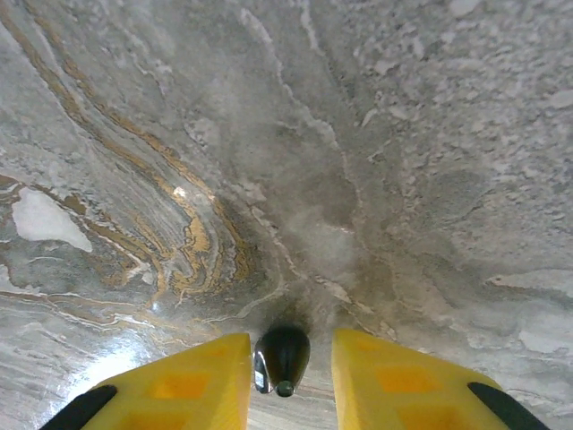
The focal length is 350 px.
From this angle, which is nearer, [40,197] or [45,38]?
[45,38]

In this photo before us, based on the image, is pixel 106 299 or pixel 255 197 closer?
pixel 255 197

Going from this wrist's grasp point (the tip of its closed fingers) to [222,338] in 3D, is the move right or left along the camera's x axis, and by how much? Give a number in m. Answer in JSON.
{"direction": "left", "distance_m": 0.017}

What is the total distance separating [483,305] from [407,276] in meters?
0.02

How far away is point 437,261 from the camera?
0.08 meters

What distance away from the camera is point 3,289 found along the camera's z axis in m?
0.11

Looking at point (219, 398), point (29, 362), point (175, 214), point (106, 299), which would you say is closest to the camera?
point (219, 398)

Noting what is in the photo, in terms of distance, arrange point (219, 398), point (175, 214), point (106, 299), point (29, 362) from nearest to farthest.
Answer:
point (219, 398) → point (175, 214) → point (106, 299) → point (29, 362)

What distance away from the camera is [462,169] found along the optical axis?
65 millimetres

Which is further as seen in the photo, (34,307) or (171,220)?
(34,307)

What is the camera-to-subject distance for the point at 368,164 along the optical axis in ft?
0.22

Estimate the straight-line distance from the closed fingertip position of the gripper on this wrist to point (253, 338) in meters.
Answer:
0.01

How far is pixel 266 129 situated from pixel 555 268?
67 mm

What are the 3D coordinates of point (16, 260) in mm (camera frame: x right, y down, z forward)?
(-79, 13, 101)

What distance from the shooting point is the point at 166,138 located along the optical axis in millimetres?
71

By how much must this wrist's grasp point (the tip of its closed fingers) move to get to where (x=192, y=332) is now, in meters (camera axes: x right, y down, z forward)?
(-0.030, 0.000, 0.012)

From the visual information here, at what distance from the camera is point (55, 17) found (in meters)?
0.06

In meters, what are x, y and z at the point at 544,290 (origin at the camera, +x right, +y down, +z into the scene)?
(0.057, 0.017, 0.076)

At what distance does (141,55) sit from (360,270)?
0.209ft

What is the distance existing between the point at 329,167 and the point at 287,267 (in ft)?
0.09

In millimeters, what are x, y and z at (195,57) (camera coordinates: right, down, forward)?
(-16, -28, 62)

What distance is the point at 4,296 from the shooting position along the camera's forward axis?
112mm

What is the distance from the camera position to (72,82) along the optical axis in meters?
0.07

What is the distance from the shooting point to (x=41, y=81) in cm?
6.9

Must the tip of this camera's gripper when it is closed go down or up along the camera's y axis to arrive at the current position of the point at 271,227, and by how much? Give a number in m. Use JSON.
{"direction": "up", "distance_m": 0.033}

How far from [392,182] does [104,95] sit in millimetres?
59

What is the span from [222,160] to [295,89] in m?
0.02
